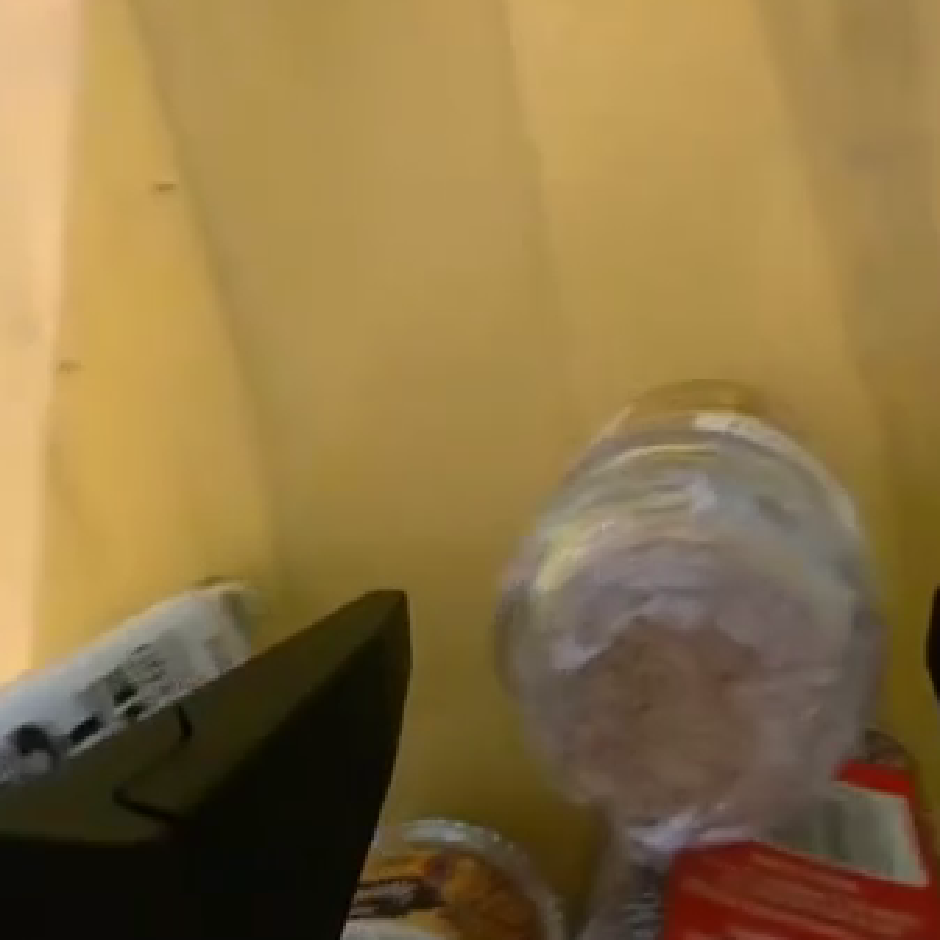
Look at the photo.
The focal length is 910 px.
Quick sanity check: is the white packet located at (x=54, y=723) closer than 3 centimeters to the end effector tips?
No.
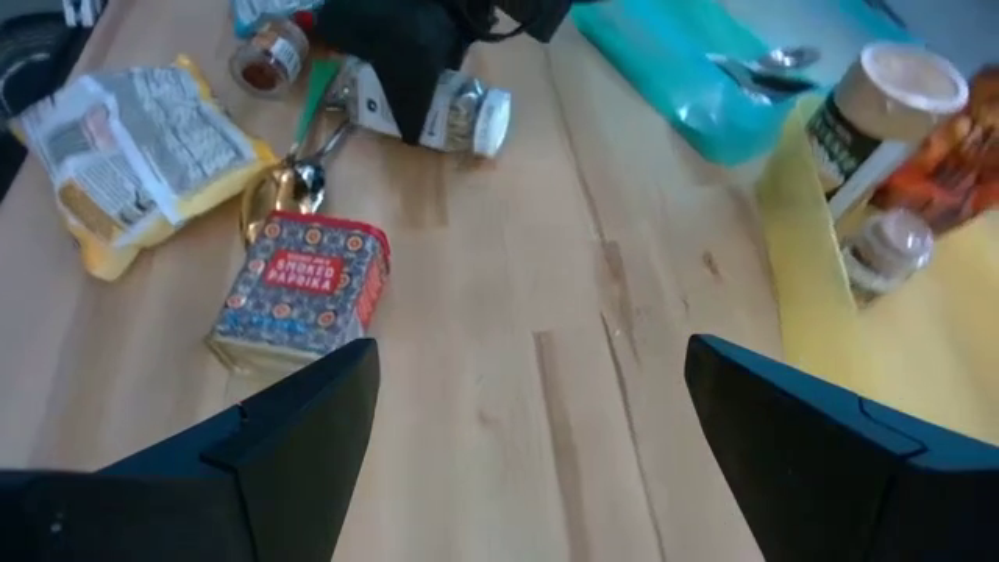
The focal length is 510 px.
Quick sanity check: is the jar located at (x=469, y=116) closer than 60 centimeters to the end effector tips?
Yes.
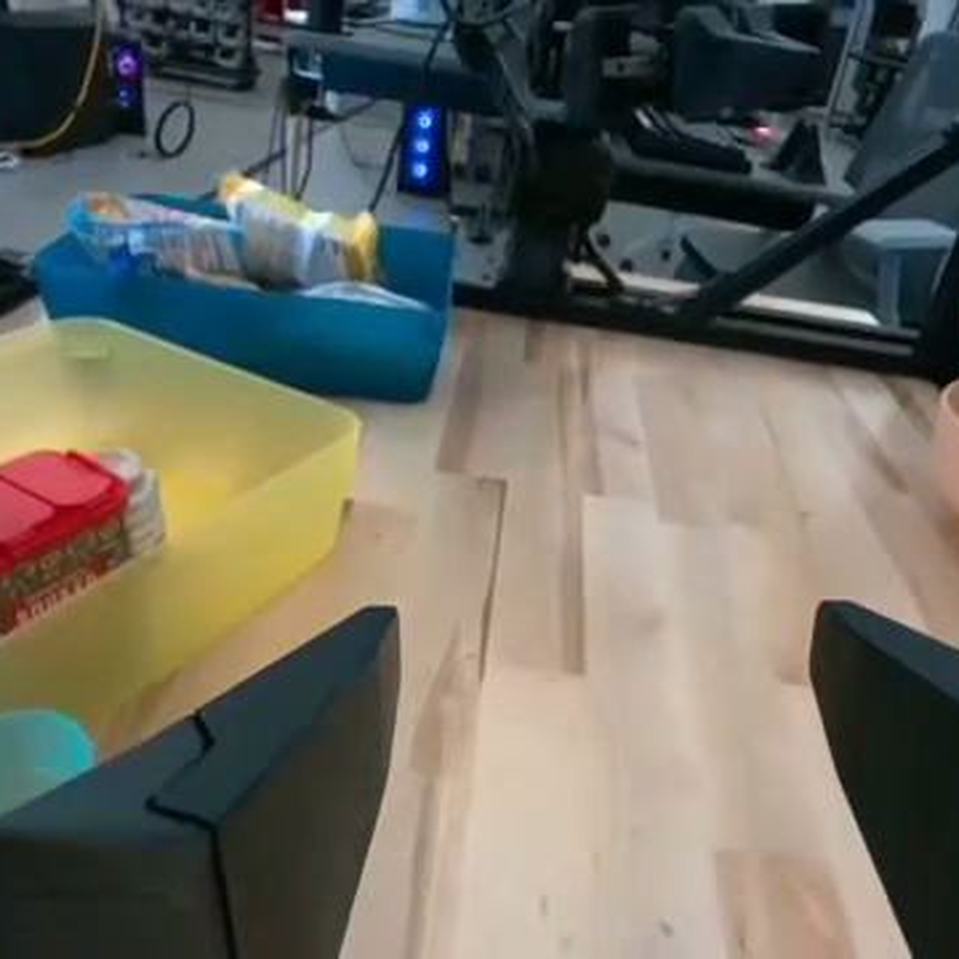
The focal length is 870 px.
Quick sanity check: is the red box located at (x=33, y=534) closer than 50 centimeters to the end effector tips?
Yes.
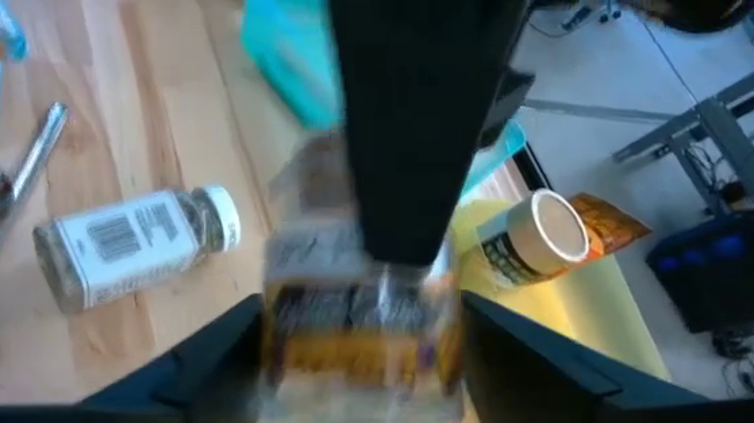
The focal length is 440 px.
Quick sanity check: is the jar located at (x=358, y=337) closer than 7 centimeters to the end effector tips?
Yes.
